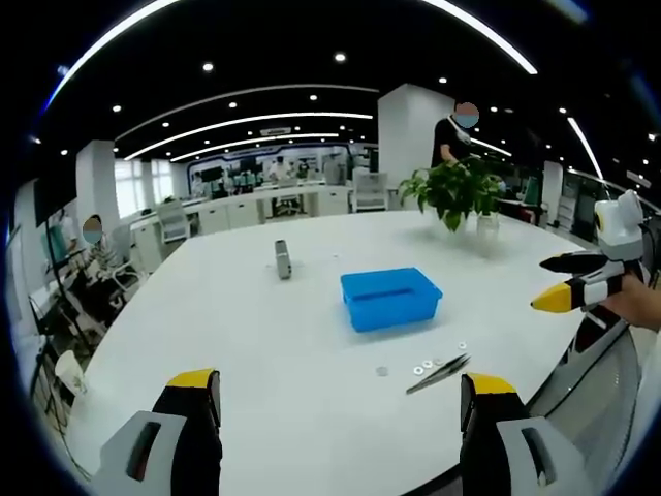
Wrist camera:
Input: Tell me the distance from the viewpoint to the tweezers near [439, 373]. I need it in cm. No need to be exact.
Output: About 27cm
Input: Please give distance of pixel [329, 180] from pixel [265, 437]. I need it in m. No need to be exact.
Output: About 3.53m
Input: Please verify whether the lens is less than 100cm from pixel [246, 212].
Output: No
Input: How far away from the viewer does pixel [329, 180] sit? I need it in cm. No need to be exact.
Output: About 332cm
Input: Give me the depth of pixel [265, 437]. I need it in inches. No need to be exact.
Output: About 7in
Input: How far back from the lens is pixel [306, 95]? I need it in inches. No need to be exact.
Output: About 126in
